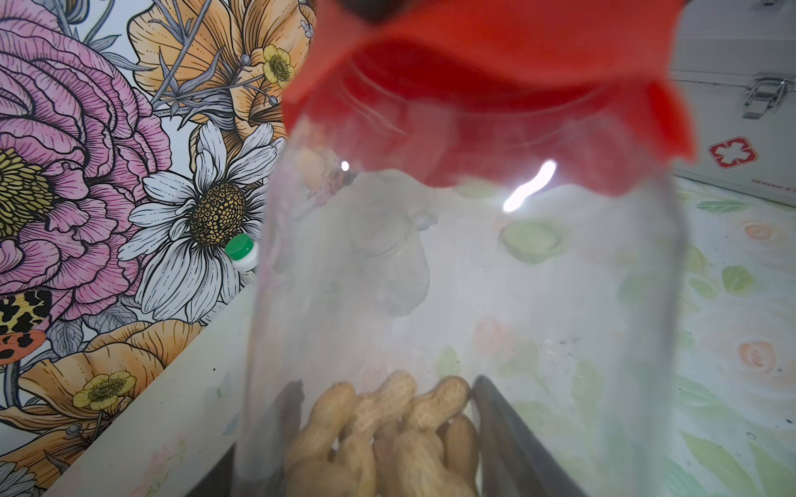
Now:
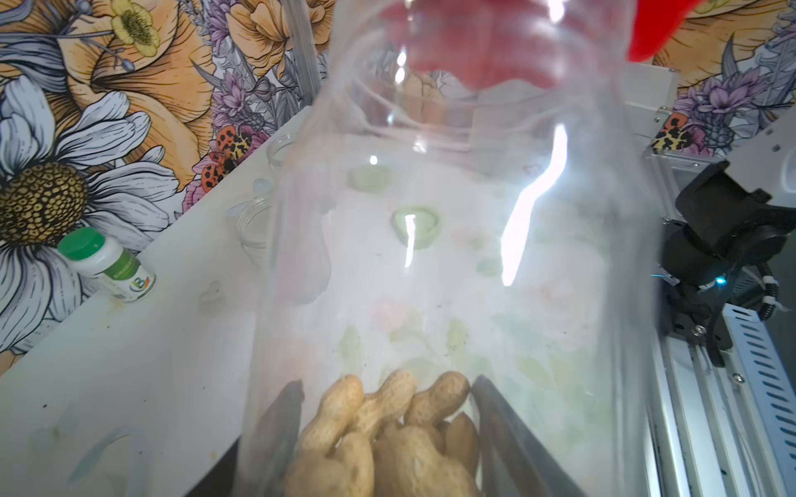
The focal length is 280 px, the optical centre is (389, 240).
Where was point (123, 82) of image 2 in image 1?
[269, 114]
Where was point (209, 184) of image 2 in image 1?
[331, 191]
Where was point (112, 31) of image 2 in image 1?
[263, 75]
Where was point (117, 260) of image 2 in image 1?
[260, 260]
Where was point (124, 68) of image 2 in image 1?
[270, 103]
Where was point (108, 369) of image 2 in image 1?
[252, 348]
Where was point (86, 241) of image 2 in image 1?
[242, 245]
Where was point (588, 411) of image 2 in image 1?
out of view
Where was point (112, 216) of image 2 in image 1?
[260, 224]
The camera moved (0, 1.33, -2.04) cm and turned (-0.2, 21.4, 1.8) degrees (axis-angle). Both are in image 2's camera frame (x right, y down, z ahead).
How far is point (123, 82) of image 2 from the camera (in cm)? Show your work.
In image 1: (269, 114)
Lens distortion: small, but non-square pixels can throw off triangulation
Estimated depth ≈ 39.5 cm
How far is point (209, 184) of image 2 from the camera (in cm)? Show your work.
In image 1: (331, 191)
Lens distortion: small
Without the rotation = (331, 191) rotated by (0.2, -21.4, -1.8) degrees = (204, 186)
Shift in x = 204 − 209 = -5 px, too small to triangulate
Estimated depth ≈ 56.0 cm
